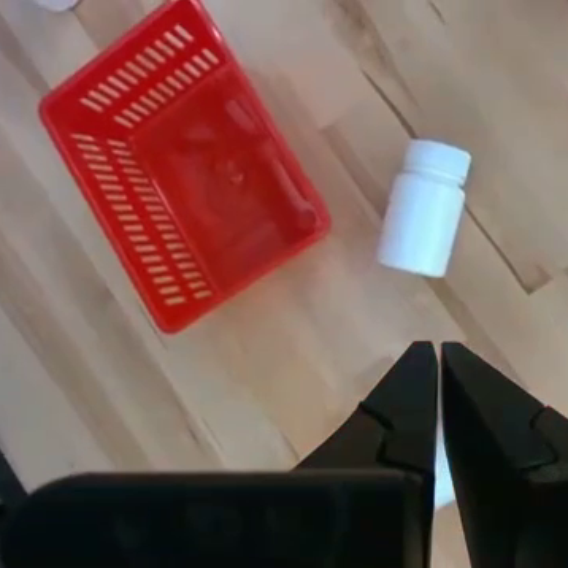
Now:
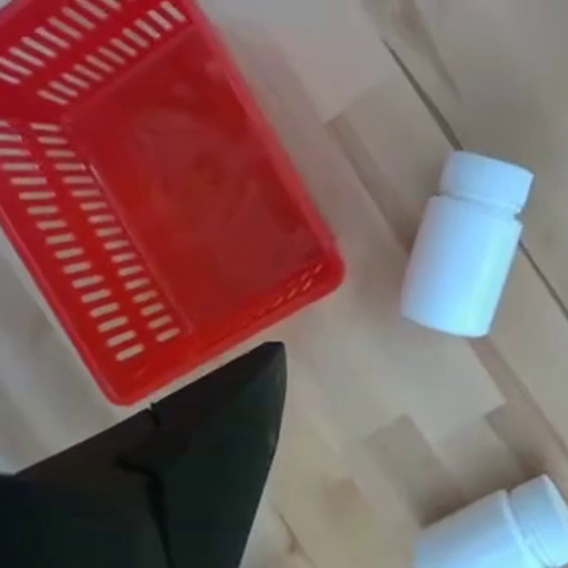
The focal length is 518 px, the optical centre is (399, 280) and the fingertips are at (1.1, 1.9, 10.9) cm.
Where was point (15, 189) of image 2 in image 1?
[98, 183]
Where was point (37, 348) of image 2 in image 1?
[101, 314]
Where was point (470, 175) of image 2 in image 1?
[421, 154]
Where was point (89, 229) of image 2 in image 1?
[146, 214]
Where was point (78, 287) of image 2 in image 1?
[140, 253]
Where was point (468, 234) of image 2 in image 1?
[422, 195]
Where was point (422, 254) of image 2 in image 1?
[392, 216]
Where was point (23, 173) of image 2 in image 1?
[103, 173]
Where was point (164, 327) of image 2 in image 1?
[199, 287]
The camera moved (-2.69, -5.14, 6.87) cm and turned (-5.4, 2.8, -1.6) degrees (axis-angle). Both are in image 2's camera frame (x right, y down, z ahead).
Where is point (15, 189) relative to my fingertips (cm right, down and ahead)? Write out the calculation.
In image 1: (98, 183)
Lens distortion: small
Without the rotation = (98, 183) rotated by (5.4, -2.8, 1.6) degrees = (59, 118)
Parallax in y = 118 − 189 = -71 px
Pixels from centre = 118 − 280 = -162 px
Depth = (focal length × move down − pixels from centre × move ahead) / parallax = (518 × (-5.14) − (-162) × 6.87) / (-71) = (-2662.52 − (-1112.94)) / (-71) = -1549.58 / (-71) = 21.8 cm
Right of the camera ≈ -16.4 cm
Down from the camera ≈ -3.9 cm
Offset = (right, down, depth) − fingertips = (-16.4, -3.9, 21.8) − (1.1, 1.9, 10.9) = (-17.5, -5.8, 10.9) cm
Between the fingers? no
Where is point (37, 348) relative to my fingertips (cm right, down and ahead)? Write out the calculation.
In image 1: (101, 314)
Lens distortion: small
Without the rotation = (101, 314) rotated by (5.4, -2.8, 1.6) degrees = (66, 256)
Parallax in y = 256 − 348 = -92 px
Pixels from centre = 256 − 280 = -24 px
Depth = (focal length × move down − pixels from centre × move ahead) / parallax = (518 × (-5.14) − (-24) × 6.87) / (-92) = (-2662.52 − (-164.88)) / (-92) = -2497.64 / (-92) = 27.1 cm
Right of the camera ≈ -19.2 cm
Down from the camera ≈ 3.6 cm
Offset = (right, down, depth) − fingertips = (-19.2, 3.6, 27.1) − (1.1, 1.9, 10.9) = (-20.3, 1.7, 16.2) cm
Between the fingers? no
